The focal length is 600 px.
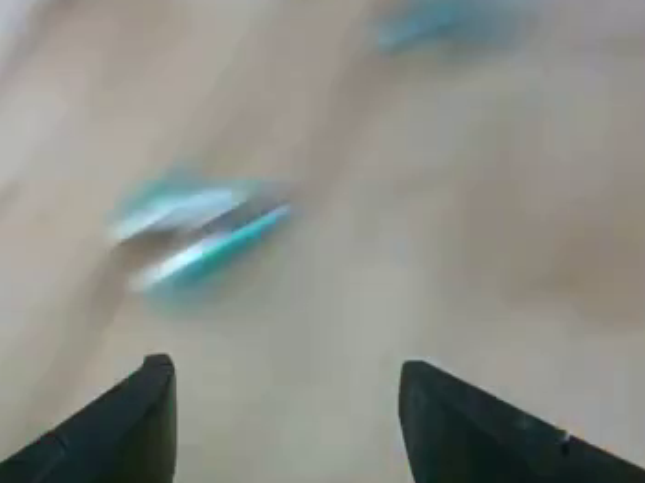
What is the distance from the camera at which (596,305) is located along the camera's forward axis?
0.276 m

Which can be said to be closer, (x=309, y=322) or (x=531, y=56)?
(x=309, y=322)

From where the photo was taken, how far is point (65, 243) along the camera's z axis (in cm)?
26.2

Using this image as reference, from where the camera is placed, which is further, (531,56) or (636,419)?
(531,56)

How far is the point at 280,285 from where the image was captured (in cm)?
26.5

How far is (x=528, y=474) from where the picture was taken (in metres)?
0.069

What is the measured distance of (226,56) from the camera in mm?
322

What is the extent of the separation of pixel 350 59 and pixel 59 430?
0.943 ft

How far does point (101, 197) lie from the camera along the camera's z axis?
0.275m

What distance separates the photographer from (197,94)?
12.14 inches

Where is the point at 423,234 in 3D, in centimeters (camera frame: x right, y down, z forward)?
(4.5, -0.3, 28.4)

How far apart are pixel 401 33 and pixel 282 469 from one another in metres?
0.236

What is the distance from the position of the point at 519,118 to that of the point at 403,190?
0.243ft

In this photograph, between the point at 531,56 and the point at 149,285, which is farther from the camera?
the point at 531,56

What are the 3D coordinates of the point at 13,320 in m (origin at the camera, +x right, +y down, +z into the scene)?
(-0.135, 0.034, 0.243)

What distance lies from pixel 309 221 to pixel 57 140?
0.133m

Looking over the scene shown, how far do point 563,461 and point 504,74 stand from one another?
28.9cm

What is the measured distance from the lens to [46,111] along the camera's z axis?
11.61 inches

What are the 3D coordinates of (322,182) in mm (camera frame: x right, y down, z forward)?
(-1, -28, 291)

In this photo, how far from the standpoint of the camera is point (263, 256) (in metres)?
0.270

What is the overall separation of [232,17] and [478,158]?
154 mm
